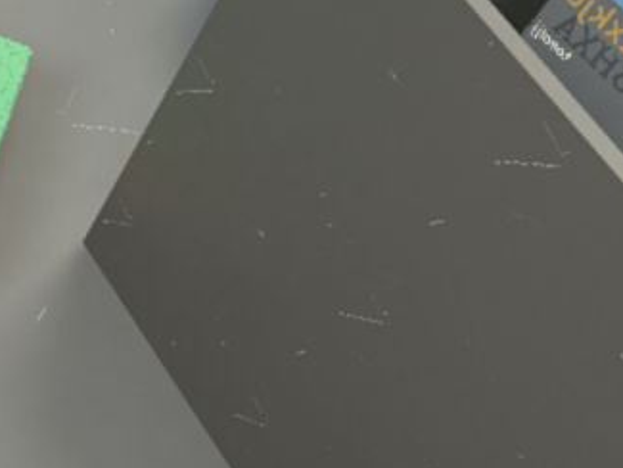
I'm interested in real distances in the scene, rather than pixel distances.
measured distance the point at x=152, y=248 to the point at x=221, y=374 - 51 mm.
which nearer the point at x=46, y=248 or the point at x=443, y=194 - The point at x=443, y=194.
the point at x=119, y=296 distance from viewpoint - 433 mm.
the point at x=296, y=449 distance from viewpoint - 384 mm.
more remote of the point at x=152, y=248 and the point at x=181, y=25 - The point at x=181, y=25.
